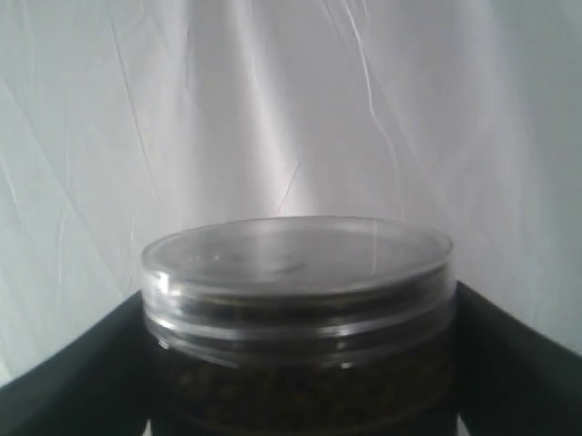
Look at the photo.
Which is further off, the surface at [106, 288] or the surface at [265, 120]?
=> surface at [106, 288]
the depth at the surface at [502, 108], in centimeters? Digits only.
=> 56.1
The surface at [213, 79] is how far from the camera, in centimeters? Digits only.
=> 61.0
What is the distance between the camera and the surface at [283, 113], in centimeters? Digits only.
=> 60.3
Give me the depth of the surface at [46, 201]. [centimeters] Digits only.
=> 68.1
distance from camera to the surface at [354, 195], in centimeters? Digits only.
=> 60.6
